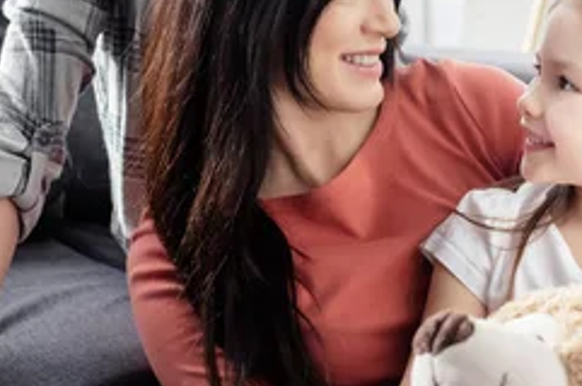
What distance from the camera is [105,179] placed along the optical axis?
6.28 ft

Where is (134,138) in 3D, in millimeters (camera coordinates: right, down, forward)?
(-165, -57, 1513)

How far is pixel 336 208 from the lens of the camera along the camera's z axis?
1.26 metres

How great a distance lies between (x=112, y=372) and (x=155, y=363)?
0.33 feet

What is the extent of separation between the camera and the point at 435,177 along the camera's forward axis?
4.24ft

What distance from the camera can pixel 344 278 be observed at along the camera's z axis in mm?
1237

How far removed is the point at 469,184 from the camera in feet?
4.28

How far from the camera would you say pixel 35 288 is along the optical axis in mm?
1631

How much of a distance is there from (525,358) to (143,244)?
0.56 meters

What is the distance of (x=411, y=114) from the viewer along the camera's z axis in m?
1.32

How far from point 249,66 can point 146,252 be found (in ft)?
0.72

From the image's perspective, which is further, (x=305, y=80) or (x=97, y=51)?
(x=97, y=51)

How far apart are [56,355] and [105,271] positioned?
0.31 meters

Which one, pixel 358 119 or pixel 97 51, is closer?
pixel 358 119

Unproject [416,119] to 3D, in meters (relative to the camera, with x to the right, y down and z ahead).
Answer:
(0.12, -0.07, 1.32)

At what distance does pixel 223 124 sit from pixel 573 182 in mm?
305

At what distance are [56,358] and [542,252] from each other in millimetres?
505

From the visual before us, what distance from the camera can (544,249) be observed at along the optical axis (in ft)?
3.89

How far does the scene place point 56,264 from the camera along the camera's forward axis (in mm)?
1747

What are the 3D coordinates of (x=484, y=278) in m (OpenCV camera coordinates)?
(0.16, 0.07, 1.19)
